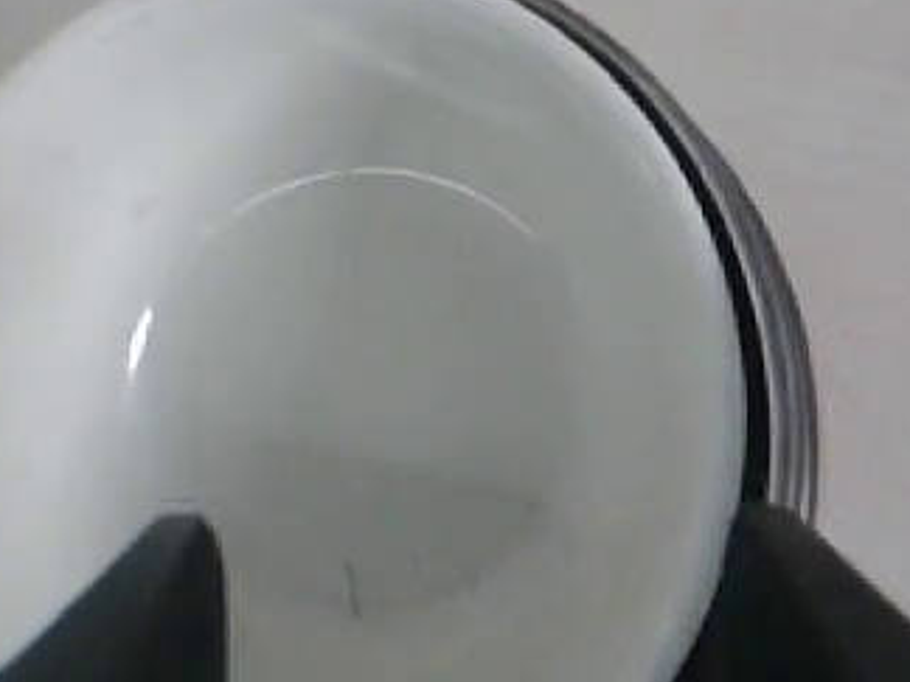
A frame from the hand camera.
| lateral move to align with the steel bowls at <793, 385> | Right: 6.0 cm |
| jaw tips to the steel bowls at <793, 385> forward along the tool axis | 12.4 cm |
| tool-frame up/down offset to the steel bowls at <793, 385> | Down: 4.0 cm |
